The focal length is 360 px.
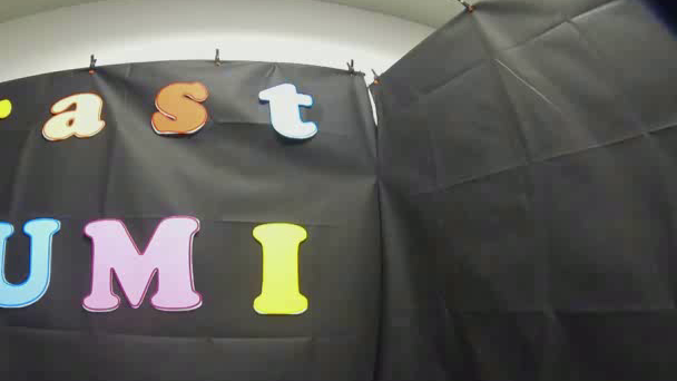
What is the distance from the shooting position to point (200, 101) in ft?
3.99

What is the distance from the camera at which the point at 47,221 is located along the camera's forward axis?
0.86 metres

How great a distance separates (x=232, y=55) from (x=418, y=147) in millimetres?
862

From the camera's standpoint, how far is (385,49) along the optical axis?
165.6cm

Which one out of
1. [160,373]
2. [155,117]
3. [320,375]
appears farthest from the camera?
[155,117]

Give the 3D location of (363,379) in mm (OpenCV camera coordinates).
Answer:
(115, 679, 1010)

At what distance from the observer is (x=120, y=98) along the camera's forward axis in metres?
1.14

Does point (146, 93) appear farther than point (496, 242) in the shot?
Yes

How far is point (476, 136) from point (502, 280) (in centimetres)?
41.3

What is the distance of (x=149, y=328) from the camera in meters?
0.85

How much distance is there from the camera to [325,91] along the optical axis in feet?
4.51

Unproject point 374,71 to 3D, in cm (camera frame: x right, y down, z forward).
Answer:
(18.9, -60.6, 150.7)

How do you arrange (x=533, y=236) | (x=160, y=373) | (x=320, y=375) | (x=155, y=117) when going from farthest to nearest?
(x=155, y=117), (x=320, y=375), (x=160, y=373), (x=533, y=236)

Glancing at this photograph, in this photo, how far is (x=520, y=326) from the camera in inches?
26.93

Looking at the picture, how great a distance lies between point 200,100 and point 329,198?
2.020 ft

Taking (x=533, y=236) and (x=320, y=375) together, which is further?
(x=320, y=375)

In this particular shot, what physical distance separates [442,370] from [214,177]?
3.161 ft

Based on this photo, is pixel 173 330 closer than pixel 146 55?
Yes

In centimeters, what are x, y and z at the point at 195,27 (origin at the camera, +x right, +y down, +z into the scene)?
(-55.8, -89.6, 138.5)

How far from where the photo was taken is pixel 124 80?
117.0 centimetres

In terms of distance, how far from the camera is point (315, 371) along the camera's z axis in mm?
965

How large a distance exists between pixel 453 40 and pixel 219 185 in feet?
3.05

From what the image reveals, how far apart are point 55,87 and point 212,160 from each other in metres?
0.79
